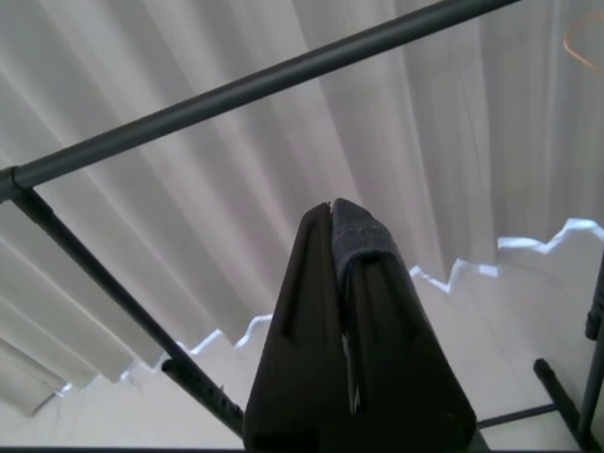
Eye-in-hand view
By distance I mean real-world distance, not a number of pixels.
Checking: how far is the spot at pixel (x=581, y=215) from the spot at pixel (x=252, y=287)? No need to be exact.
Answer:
~120 cm
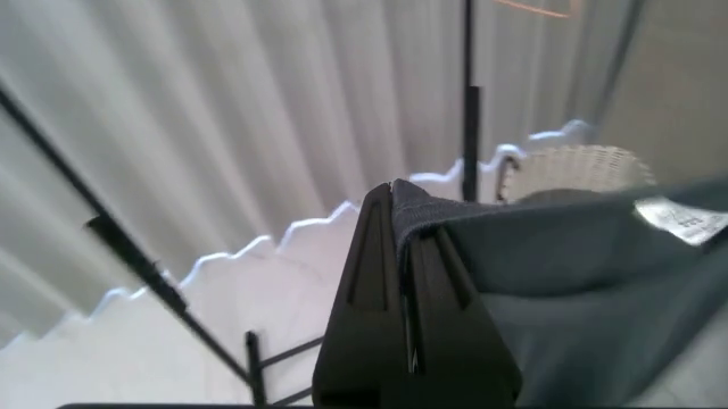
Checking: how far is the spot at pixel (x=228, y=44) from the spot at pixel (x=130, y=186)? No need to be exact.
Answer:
~58 cm
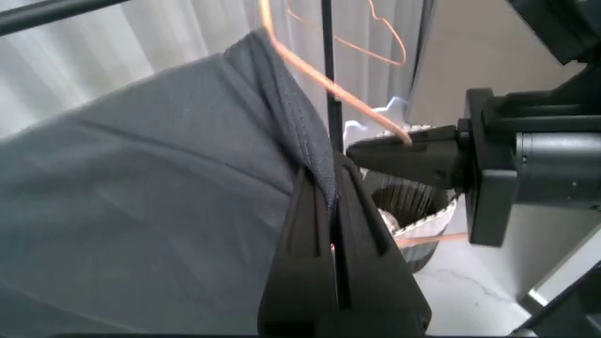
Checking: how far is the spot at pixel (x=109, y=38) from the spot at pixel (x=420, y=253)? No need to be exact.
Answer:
~124 cm
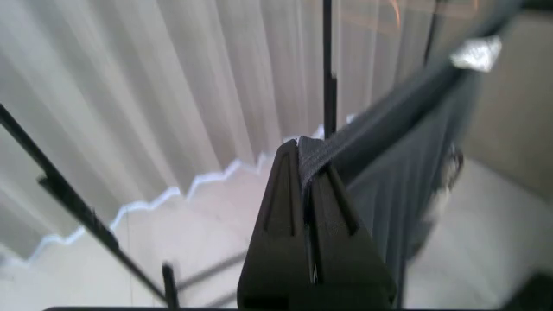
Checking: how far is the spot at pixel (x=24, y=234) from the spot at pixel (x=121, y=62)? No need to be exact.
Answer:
~97 cm
